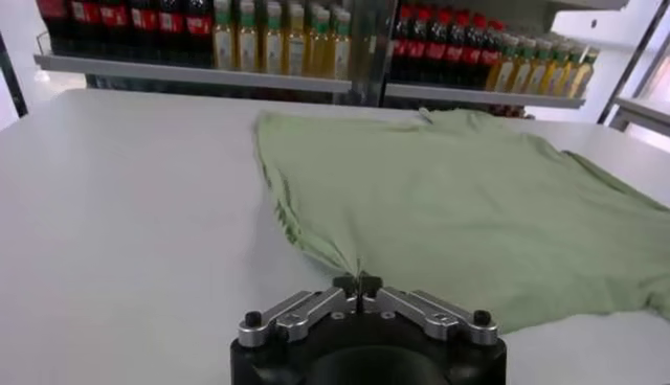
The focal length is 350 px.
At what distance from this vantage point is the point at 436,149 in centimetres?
55.3

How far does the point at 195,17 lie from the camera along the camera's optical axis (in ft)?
3.160

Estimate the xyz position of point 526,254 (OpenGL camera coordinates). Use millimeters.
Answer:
(196, -58, -352)

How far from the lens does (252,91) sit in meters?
1.236

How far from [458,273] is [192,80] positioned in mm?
992

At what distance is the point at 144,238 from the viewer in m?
0.311

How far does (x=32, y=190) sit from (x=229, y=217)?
0.650 ft

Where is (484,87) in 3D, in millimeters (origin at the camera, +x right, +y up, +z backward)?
(561, 417, -1295)

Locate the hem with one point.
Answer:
[351,262]

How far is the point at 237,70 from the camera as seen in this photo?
1060 millimetres

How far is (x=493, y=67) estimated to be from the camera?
4.129 ft

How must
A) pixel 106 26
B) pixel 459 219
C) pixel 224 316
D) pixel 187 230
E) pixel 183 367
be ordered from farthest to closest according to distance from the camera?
pixel 106 26 > pixel 459 219 > pixel 187 230 > pixel 224 316 > pixel 183 367

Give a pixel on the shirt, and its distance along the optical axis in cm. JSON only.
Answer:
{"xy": [461, 198], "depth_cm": 43.4}

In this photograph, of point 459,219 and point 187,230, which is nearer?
point 187,230

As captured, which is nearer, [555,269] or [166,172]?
[555,269]

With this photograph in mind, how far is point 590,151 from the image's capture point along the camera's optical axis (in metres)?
0.687

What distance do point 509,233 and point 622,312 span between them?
11.7 centimetres

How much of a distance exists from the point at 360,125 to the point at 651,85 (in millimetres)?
2697

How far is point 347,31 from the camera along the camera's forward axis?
42.51 inches
